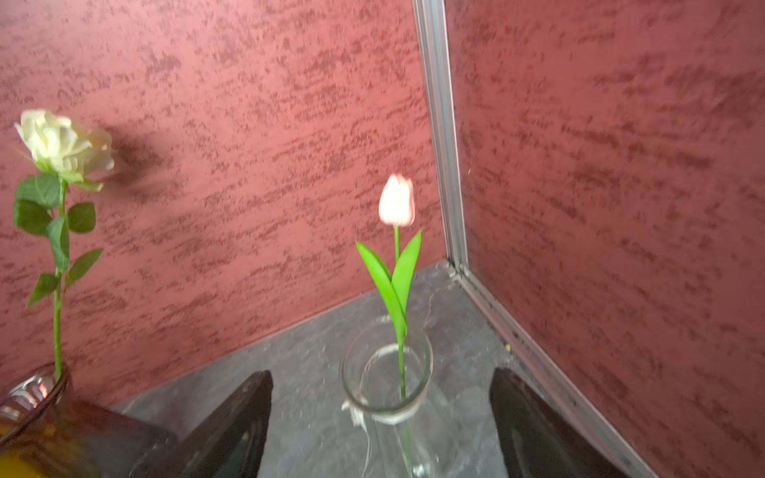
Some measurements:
[request] To move the cream rose seen at (70, 151) farther from the middle of the picture, which way would it have to go, left or right?
[reply] left
[request] For someone being photographed and looking back at this camera, is the stem seen at (62, 198) on their right or left?
[reply] right
[request] Viewed in portrait after an anticlockwise quarter-turn, does the cream rose seen at (70, 151) lie toward the top or bottom?
[reply] bottom
[request] Which of the image's two halves, right or left, should you print if you want the stem seen at (62, 198) out of the print?
[reply] right
